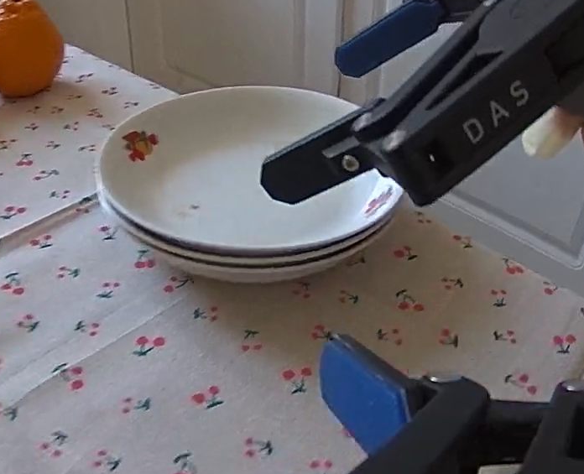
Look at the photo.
Which is further into the scene, pixel <291, 128> or pixel <466, 255>? Answer: pixel <291, 128>
Please tell me the depth of pixel <459, 351> as seen from the camera. Answer in cm. Answer: 31.4 cm
Tell me the distance from the viewpoint to pixel <90, 367>. Answer in cm. Answer: 29.0 cm
Which is further off, pixel <484, 341> or pixel <466, 163>? Answer: pixel <484, 341>
I'd like the distance from the camera to pixel <242, 237>. Answer in cm. Answer: 36.9 cm
What is the distance between pixel <90, 367> and pixel <484, 341>, measured point to point, in cm? Answer: 20.3 cm
